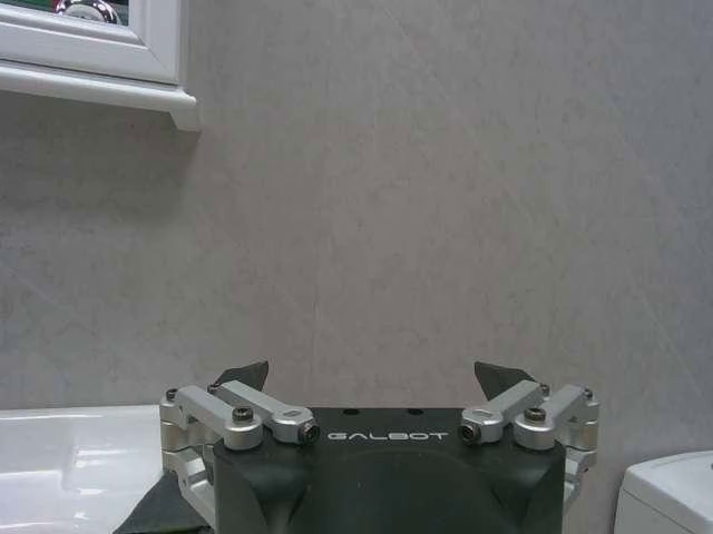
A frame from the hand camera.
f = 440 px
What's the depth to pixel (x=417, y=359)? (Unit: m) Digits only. 0.649
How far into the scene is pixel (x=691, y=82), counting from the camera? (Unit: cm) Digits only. 74.7
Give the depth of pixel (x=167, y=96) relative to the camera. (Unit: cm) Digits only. 41.2
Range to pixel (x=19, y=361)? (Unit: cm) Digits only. 51.6
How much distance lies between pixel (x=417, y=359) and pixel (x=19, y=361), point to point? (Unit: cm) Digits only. 51.1
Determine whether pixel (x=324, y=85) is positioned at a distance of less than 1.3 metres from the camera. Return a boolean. True
